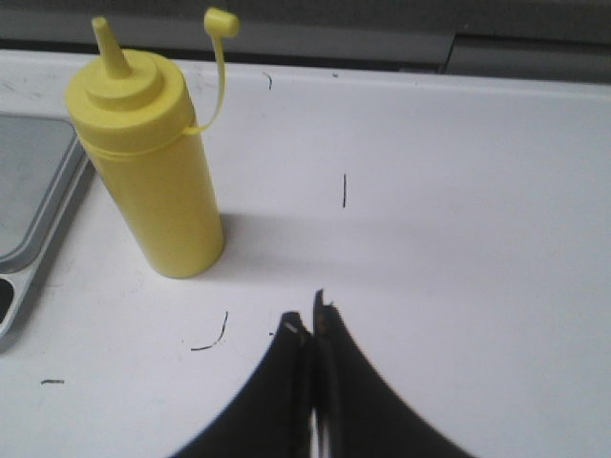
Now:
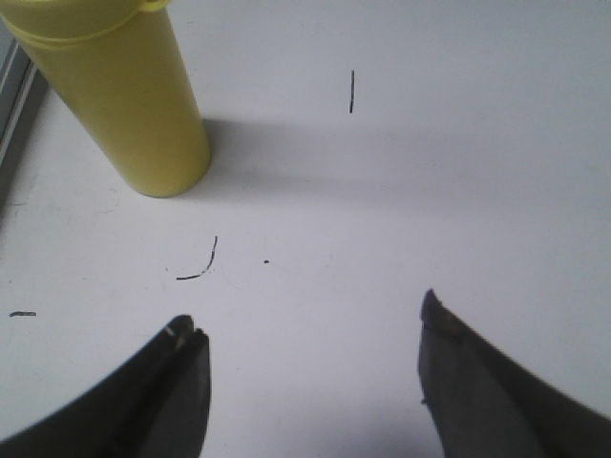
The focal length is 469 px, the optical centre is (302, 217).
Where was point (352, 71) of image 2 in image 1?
[344, 174]
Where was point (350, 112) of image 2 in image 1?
[343, 207]
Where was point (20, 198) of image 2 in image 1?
[59, 280]
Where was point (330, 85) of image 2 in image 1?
[326, 185]
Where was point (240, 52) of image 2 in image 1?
[250, 159]
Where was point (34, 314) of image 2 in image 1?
[63, 382]
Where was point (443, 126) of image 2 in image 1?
[422, 218]
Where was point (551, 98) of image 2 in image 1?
[513, 196]
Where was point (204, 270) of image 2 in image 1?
[216, 342]
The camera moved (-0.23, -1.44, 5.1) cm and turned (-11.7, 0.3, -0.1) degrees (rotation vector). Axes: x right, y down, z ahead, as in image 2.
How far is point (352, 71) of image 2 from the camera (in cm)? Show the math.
Match in image 1: (344, 174)
Lens distortion: small
Without the rotation = (344, 174) rotated by (11.7, -0.3, 0.1) degrees = (343, 74)
Shift in x = 343 − 352 = -9 px, too small to triangulate
Estimated depth ≈ 35.9 cm
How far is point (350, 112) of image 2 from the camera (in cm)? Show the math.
Match in image 1: (343, 207)
Lens distortion: small
Without the rotation = (343, 207) rotated by (11.7, -0.3, 0.1) degrees = (342, 109)
Shift in x = 342 − 350 = -8 px, too small to triangulate
Estimated depth ≈ 34.5 cm
